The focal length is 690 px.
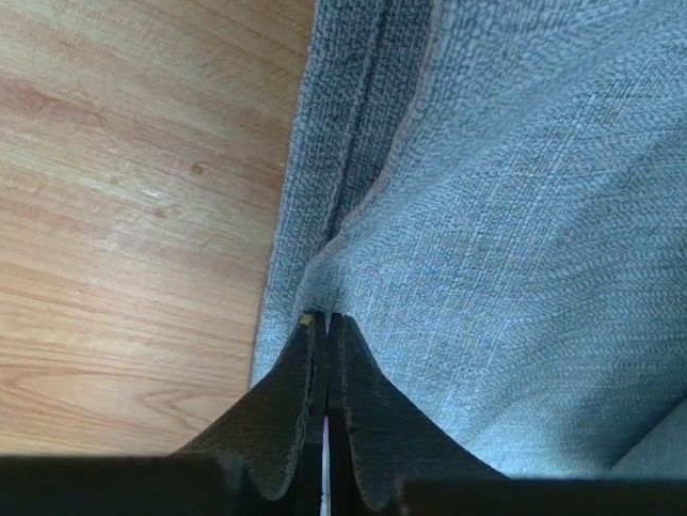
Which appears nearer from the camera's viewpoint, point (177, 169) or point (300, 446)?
point (300, 446)

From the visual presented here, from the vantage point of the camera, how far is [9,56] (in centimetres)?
9.6

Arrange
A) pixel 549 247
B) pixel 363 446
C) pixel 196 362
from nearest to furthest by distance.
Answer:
pixel 363 446
pixel 549 247
pixel 196 362

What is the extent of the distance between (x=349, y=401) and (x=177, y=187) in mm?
50

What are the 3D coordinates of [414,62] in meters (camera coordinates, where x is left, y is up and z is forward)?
(-0.010, 0.028, 0.100)

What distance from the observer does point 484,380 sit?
18.7cm

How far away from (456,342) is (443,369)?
0.041ft

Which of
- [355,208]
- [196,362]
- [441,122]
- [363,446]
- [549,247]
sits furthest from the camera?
[196,362]

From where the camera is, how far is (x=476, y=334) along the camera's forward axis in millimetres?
167

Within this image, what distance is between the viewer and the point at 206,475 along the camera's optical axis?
0.033 meters

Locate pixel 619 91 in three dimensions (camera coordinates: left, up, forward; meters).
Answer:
(-0.045, 0.027, 0.112)

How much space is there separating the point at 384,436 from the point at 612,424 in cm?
16.1

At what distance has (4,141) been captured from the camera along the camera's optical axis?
0.108 meters

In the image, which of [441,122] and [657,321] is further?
[657,321]

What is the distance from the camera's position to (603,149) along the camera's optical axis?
0.123 metres

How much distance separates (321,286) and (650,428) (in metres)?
0.136

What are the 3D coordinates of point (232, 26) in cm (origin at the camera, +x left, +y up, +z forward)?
(1.6, 3.3, 9.7)

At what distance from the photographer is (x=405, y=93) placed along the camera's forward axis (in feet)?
0.345

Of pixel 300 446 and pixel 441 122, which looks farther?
pixel 441 122

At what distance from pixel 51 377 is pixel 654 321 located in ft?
0.488

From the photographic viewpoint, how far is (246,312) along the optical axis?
154 mm

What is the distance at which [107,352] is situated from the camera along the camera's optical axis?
0.159m

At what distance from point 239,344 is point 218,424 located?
0.251 ft
